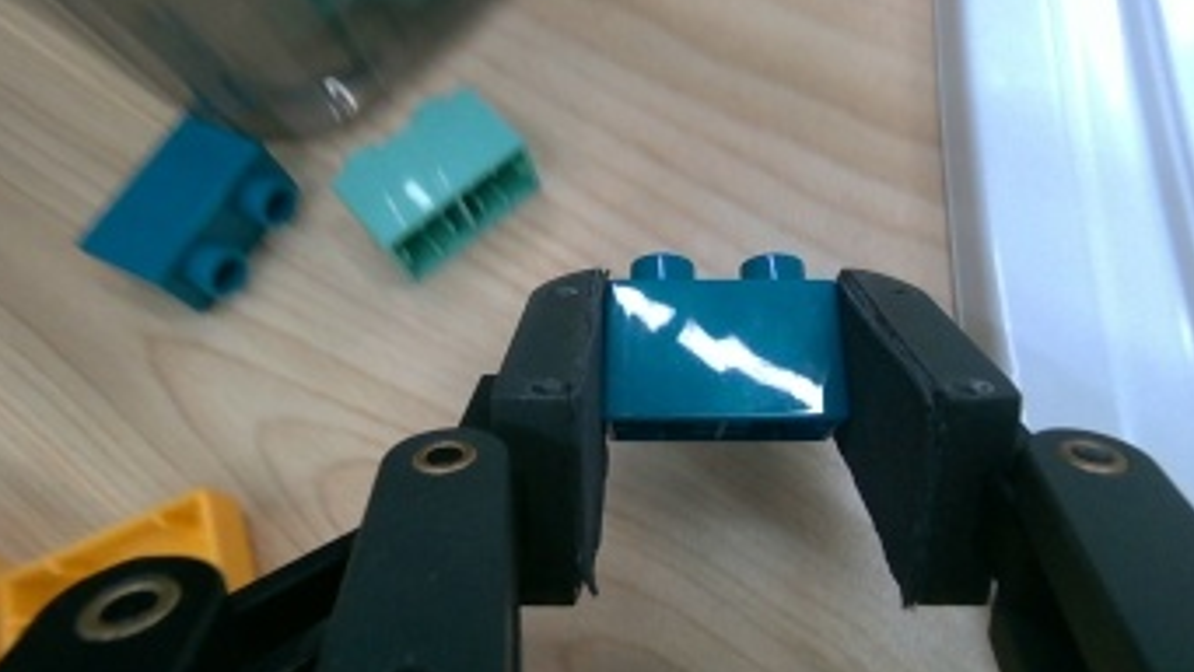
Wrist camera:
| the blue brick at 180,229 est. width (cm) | 3.1 |
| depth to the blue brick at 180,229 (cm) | 13.5 |
